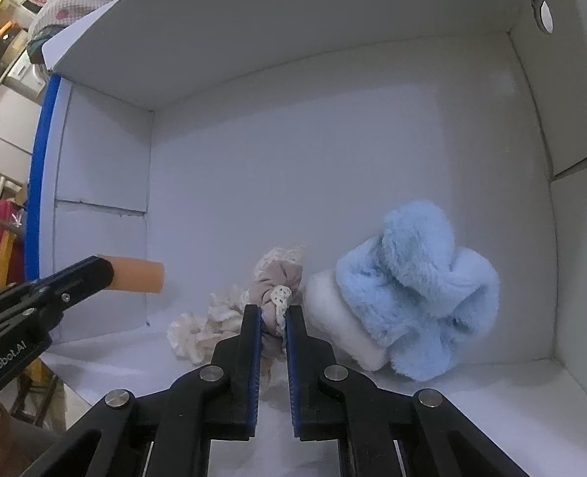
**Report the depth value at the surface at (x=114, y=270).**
I'd say 163 mm.

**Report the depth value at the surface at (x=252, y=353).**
I'd say 90 mm.

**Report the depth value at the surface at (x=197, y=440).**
I'd say 50 mm.

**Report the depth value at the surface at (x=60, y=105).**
I'd say 169 mm.

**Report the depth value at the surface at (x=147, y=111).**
I'd say 258 mm.

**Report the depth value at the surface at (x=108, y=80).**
I'd say 193 mm.

